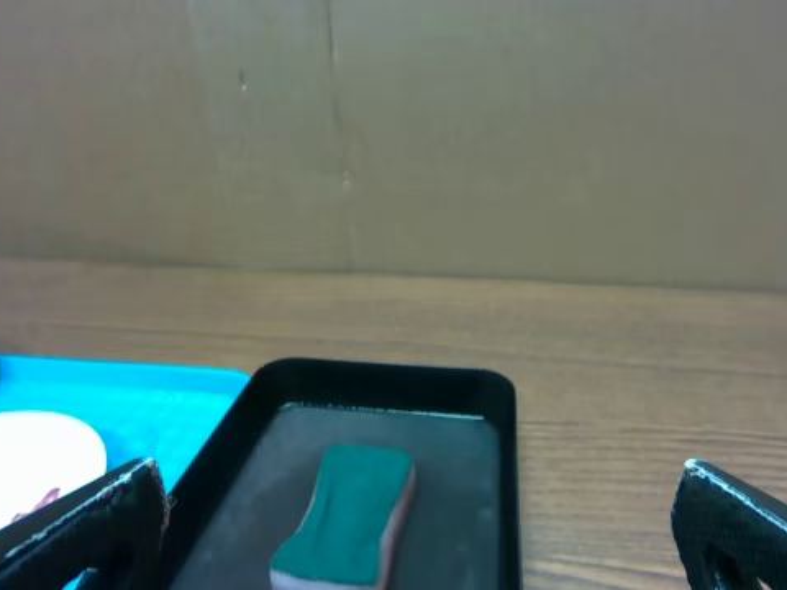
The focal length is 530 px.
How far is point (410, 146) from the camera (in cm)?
57.7
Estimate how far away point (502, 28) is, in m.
0.510
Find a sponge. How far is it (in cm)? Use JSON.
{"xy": [335, 556], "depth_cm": 25.8}
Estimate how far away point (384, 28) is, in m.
0.527
